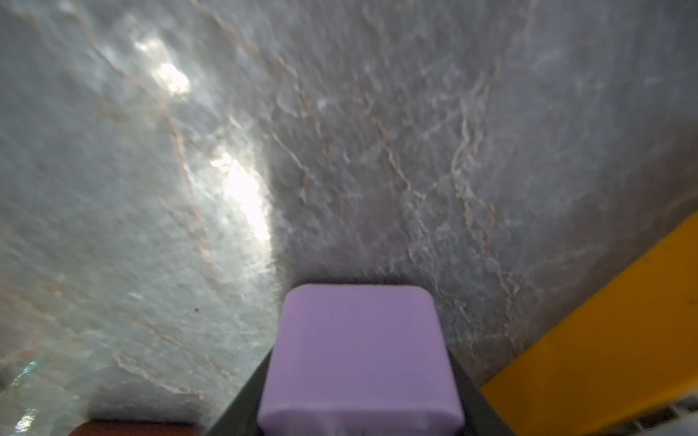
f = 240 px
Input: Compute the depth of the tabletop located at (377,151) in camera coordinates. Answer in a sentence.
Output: The tabletop located at (377,151) appears at a camera distance of 5.8 cm.
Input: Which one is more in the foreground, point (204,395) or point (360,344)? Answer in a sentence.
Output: From the camera's viewpoint, the closer of point (204,395) and point (360,344) is point (360,344).
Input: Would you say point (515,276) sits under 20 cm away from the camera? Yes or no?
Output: Yes
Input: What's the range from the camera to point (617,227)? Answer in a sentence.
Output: The distance between the lens and point (617,227) is 7.6 cm.
